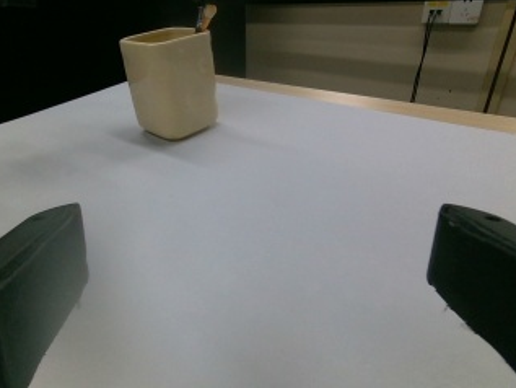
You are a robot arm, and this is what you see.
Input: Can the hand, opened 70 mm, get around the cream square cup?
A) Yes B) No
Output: B) No
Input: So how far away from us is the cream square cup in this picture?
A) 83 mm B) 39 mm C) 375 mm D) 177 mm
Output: C) 375 mm
